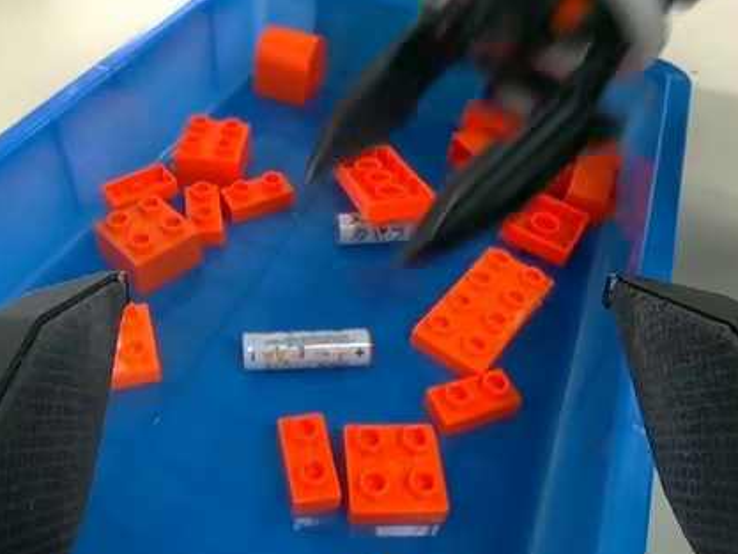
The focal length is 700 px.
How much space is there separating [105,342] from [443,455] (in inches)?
6.49

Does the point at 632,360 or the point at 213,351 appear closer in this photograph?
the point at 632,360

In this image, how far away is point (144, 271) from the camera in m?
0.258

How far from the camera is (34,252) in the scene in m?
0.258

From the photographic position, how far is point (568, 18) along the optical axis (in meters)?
0.229

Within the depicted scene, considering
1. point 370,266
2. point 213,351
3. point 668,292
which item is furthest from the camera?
point 370,266

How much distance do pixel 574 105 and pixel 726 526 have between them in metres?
0.169

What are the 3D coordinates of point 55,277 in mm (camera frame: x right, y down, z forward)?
(-124, 0, 264)

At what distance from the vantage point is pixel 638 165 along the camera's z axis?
30.5 centimetres

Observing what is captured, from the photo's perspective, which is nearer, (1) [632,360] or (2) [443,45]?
(1) [632,360]

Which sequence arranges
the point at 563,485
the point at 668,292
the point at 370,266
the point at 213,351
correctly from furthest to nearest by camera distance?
the point at 370,266, the point at 213,351, the point at 563,485, the point at 668,292

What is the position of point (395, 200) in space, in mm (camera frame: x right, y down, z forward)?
(10, -31, 286)

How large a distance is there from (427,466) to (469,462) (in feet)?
0.067

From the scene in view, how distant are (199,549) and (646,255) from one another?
0.168 meters

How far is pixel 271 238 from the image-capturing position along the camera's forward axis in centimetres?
29.5

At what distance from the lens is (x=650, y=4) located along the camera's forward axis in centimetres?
21.7

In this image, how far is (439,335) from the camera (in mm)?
259

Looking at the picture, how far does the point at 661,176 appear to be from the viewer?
0.876 feet

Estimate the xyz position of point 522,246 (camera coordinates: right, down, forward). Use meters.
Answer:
(0.064, -0.013, 0.299)

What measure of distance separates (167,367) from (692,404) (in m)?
0.196

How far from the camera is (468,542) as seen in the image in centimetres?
21.6
